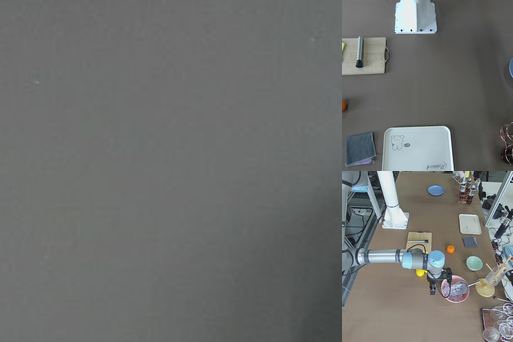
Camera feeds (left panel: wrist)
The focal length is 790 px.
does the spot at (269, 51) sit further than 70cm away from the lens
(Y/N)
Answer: N
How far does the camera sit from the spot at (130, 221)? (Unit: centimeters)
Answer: 35.6cm
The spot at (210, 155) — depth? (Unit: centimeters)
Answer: 35.7cm
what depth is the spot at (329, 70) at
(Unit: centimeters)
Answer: 35.8cm
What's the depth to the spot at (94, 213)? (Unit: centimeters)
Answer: 35.5cm
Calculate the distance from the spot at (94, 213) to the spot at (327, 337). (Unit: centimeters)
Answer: 12.0cm
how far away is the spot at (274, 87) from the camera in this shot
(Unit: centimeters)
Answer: 35.8cm
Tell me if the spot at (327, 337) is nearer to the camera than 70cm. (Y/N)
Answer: Y
